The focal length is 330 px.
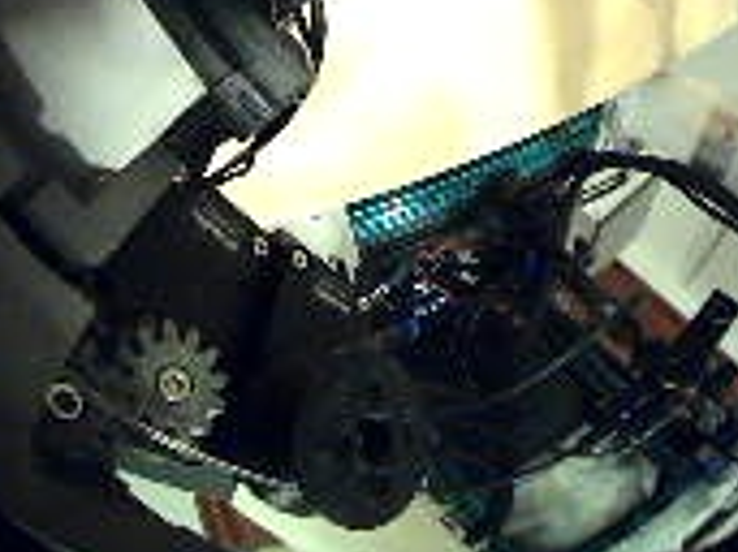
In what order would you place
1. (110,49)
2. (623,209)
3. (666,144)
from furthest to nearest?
(623,209), (666,144), (110,49)

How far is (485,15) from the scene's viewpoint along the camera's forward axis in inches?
5.37

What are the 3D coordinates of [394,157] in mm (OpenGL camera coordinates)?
(16, 72, -201)

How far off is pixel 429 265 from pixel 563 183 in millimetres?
207

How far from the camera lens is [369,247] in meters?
0.345

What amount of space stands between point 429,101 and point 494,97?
51 mm

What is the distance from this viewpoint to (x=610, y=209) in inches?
39.21

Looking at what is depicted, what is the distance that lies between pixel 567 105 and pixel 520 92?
65 mm

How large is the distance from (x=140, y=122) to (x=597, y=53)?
0.328 metres

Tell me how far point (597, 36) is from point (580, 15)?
0.036 metres

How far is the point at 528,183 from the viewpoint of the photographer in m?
0.363

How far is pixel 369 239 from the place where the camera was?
332 mm

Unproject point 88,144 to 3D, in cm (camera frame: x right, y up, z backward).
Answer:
(-15.1, 4.4, -14.0)

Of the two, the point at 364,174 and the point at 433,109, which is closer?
the point at 433,109

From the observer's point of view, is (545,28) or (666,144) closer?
(545,28)

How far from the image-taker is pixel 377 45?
13.5 cm

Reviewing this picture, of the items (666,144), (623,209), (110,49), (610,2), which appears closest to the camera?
(110,49)

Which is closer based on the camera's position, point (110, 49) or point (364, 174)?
point (110, 49)

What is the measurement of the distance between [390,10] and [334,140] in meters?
0.080

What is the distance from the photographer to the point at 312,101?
15.2cm

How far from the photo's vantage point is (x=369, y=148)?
0.620 feet

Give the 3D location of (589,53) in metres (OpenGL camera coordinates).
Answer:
(0.181, 0.146, -0.187)

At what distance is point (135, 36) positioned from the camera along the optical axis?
0.333 feet
